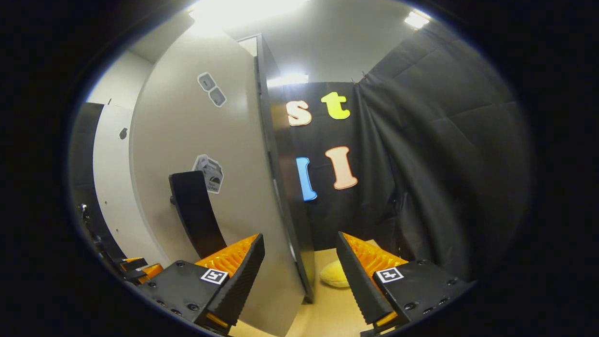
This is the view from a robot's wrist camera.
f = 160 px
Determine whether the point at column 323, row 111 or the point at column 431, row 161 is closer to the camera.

The point at column 431, row 161

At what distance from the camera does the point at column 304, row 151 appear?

Approximately 40.1 inches

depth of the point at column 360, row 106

Approximately 45.8 inches

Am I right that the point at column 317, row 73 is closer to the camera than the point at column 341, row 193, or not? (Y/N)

N

